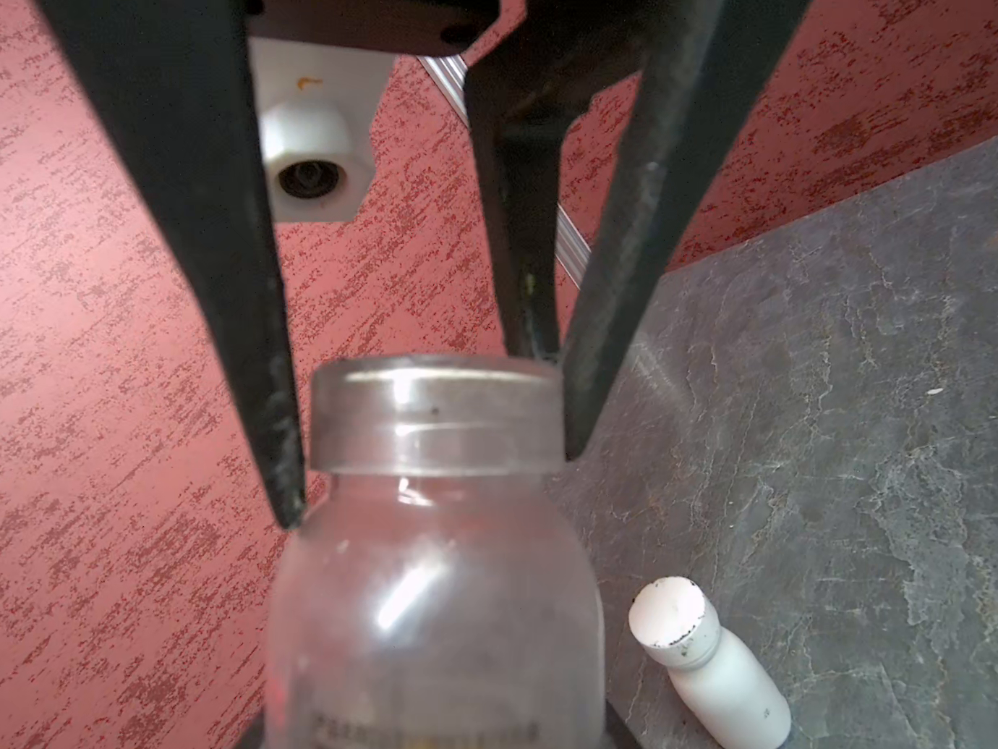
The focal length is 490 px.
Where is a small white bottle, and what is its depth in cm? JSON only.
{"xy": [720, 679], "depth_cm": 19.2}
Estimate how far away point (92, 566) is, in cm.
46.4
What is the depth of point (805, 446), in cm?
29.9
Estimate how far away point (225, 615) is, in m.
0.515
